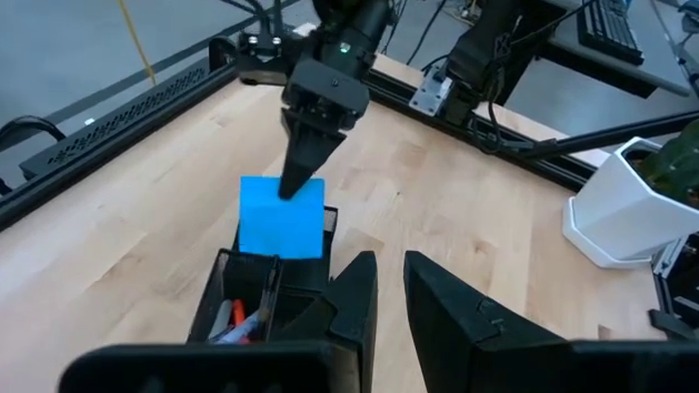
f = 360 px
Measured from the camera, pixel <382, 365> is 35.1 cm away.
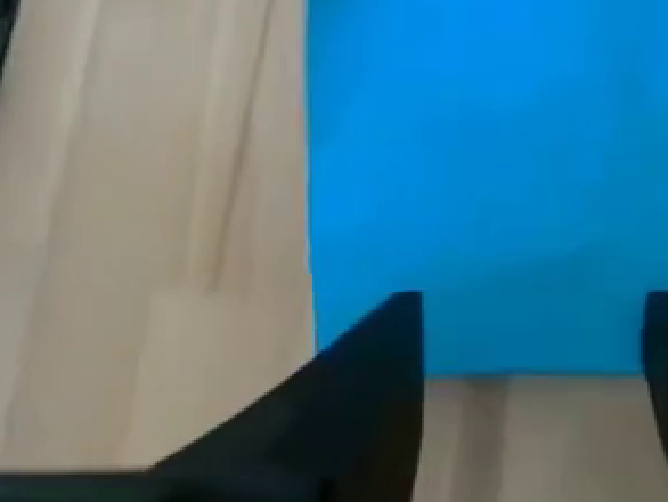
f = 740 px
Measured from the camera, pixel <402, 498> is 8.8 cm away.
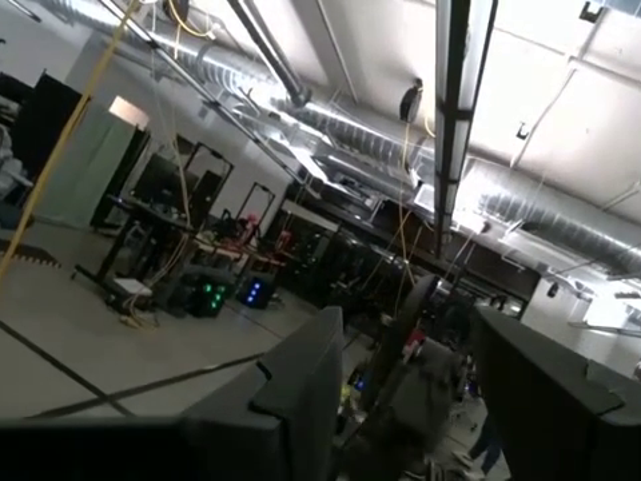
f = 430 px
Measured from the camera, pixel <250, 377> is 7.1 cm away.
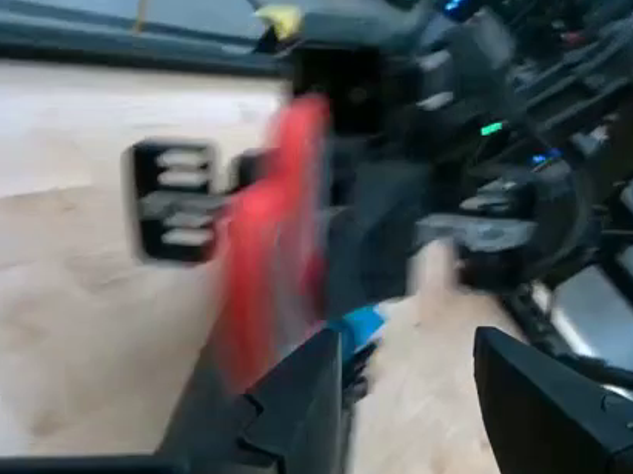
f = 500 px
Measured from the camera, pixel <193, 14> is 236.0 cm away.
